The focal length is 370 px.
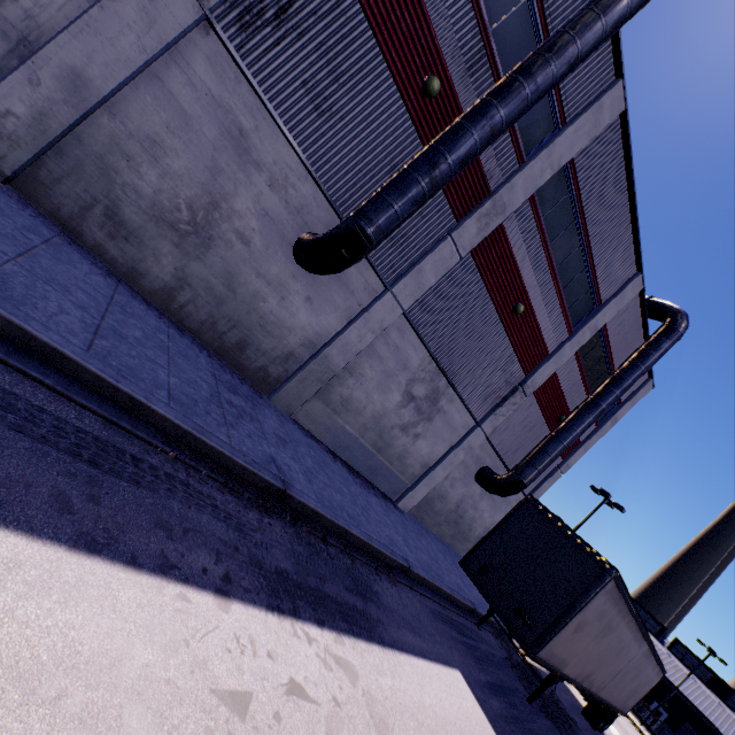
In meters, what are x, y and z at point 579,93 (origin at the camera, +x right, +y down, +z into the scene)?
(6.55, -8.47, 11.37)

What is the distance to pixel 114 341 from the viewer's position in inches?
220

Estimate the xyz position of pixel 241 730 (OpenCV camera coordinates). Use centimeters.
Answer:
(-101, 291, 294)

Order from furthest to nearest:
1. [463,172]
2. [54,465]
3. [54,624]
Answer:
[463,172] → [54,465] → [54,624]

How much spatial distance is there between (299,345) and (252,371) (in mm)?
1531

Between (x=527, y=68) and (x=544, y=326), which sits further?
(x=544, y=326)

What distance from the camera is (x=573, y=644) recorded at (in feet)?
30.5

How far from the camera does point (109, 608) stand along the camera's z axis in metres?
2.81

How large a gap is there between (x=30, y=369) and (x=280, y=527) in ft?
13.3

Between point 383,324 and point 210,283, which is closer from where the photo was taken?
point 210,283

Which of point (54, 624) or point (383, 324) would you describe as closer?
point (54, 624)

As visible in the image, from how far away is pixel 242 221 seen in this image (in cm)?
878

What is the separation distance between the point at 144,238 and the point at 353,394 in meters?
7.25

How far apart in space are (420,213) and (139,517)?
10.0 metres

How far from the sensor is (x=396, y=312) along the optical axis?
37.9ft

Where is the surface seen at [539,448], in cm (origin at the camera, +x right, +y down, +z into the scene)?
(782, 369, 1673)

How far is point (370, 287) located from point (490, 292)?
488 cm

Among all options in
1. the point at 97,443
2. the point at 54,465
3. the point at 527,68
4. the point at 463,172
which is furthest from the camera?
the point at 463,172

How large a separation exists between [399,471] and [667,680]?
52230 millimetres

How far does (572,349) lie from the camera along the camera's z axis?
651 inches

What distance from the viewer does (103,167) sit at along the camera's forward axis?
7.30 meters

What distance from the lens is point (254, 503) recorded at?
19.6 feet

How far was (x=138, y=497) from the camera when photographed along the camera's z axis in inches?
155
